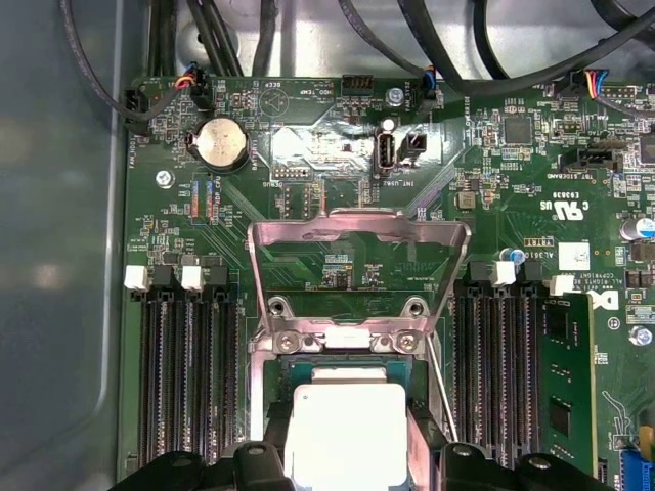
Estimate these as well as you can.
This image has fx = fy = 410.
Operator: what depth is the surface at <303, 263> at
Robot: 16.5 cm.
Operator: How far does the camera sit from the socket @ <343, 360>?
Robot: 15.6 cm.
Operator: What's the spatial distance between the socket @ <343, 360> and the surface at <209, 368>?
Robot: 5.3 cm.
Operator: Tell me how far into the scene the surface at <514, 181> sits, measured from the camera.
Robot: 16.8 cm.
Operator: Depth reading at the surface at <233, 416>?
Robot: 15.9 cm.
